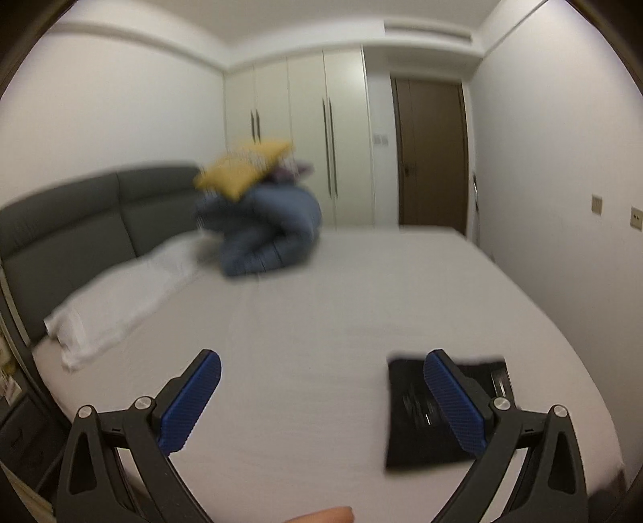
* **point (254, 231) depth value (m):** 0.957
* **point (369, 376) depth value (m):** 0.474
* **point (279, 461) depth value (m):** 0.305
